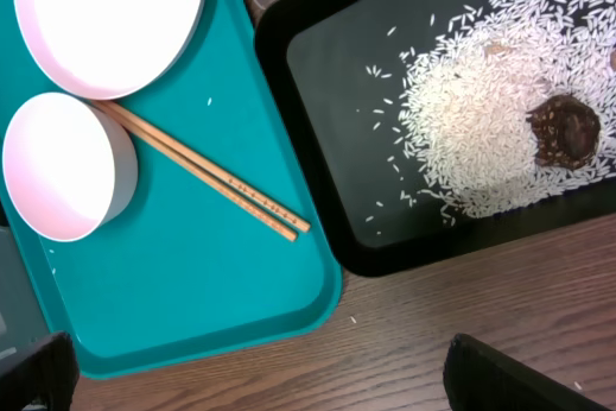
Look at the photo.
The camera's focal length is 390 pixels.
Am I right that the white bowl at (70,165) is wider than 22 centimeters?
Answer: No
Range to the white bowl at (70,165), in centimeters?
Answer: Its depth is about 34.3 centimeters.
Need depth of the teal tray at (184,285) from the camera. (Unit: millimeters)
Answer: The depth is 340 millimeters.
